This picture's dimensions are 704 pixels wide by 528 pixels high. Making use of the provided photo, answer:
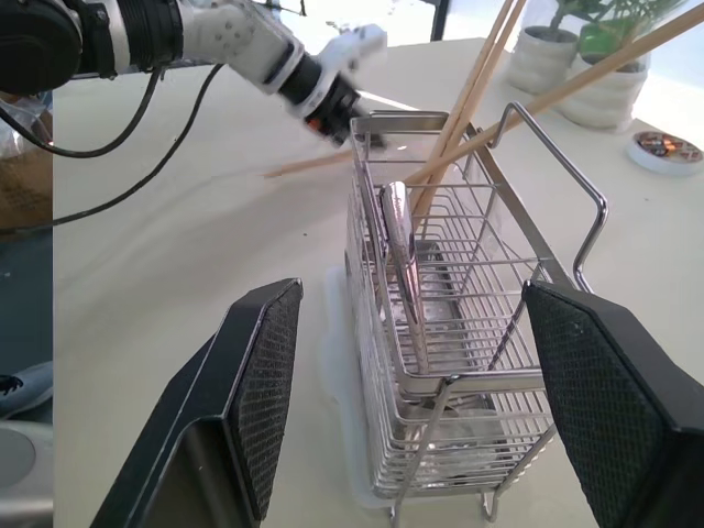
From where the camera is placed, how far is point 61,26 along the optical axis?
25.9 cm

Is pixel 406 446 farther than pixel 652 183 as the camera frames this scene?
No

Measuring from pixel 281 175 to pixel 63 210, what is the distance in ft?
0.706

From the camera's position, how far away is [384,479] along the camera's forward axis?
22.6 cm

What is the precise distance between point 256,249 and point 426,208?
0.160 m

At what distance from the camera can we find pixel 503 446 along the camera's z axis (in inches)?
8.04

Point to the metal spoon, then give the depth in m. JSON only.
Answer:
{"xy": [403, 252], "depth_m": 0.196}

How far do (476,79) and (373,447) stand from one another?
0.806 ft

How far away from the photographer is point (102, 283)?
35.5 centimetres

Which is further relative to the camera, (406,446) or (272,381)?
(406,446)

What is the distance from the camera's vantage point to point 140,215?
41.6cm

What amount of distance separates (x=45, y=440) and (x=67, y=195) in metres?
0.239

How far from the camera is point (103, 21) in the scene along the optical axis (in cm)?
28.5

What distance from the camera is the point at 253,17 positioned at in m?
0.344

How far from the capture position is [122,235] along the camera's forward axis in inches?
15.55

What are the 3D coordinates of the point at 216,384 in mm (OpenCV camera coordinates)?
(-19, 17, 62)

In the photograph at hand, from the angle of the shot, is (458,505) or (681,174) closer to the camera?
(458,505)

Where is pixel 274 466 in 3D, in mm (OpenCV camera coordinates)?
(-13, 36, 77)
